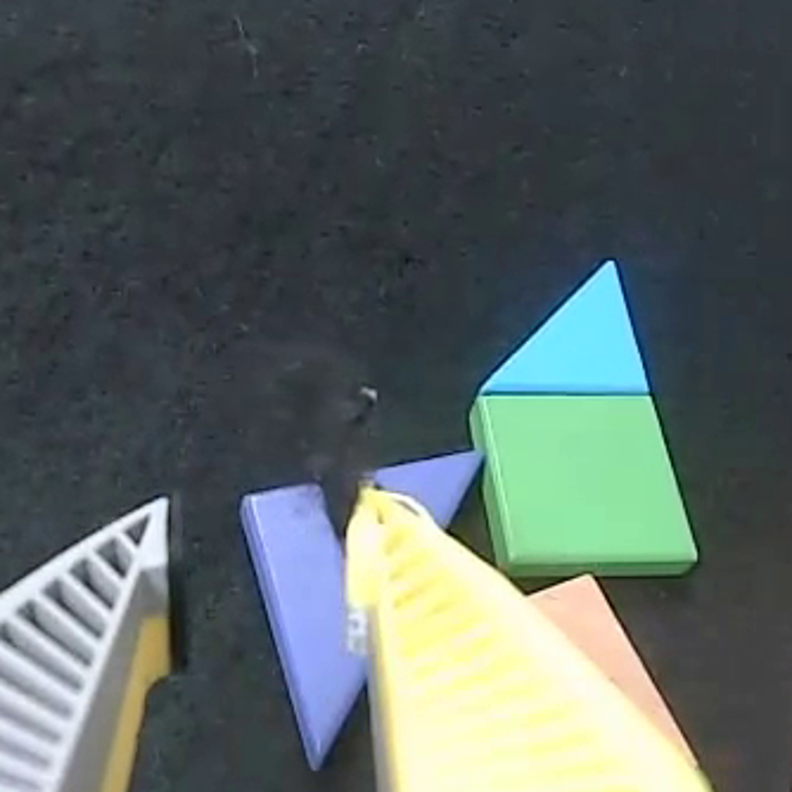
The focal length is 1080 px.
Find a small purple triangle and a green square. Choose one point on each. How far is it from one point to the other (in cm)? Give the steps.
Small purple triangle: at (292, 541), depth ≈ 18.5 cm
Green square: at (582, 489), depth ≈ 19.4 cm
Gap across the image ≈ 5.3 cm
Depth gap = 19.4 - 18.5 = 0.9 cm
Straight-line distance = sqrt(gap across the image^2 + depth gap^2) = sqrt(5.3^2 + 0.9^2) = 5.4 cm
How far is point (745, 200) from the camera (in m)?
0.246
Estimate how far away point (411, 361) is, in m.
0.216
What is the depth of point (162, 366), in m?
0.212
